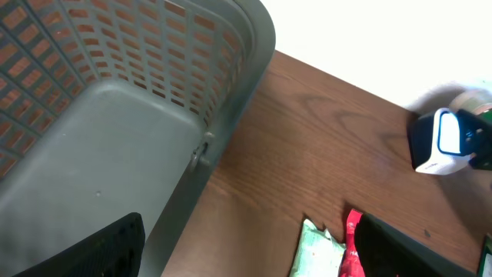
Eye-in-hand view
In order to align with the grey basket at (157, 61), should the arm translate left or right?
left
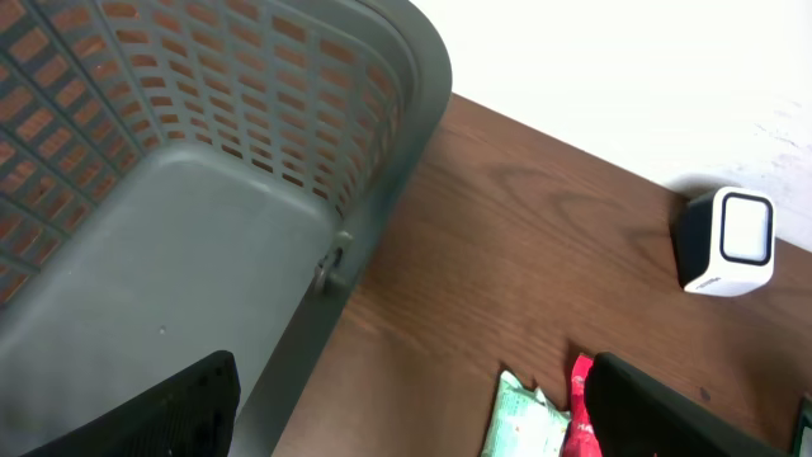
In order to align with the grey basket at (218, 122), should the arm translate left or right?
left
